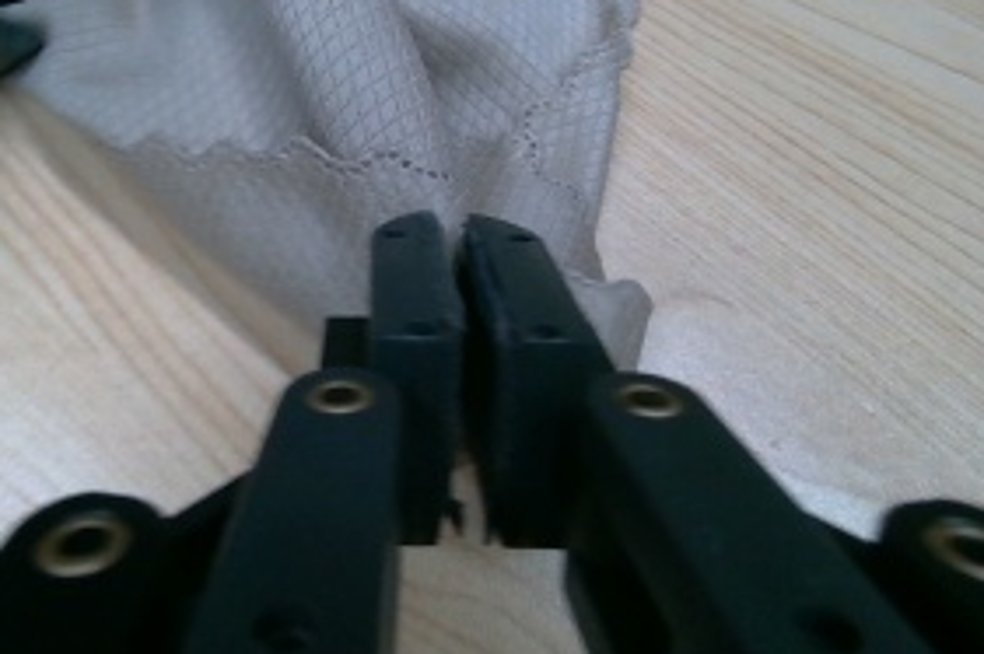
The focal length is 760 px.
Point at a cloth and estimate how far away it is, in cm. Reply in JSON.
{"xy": [334, 68], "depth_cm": 12.2}
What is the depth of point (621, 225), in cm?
14.5
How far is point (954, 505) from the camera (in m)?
0.060
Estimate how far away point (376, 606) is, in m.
0.049
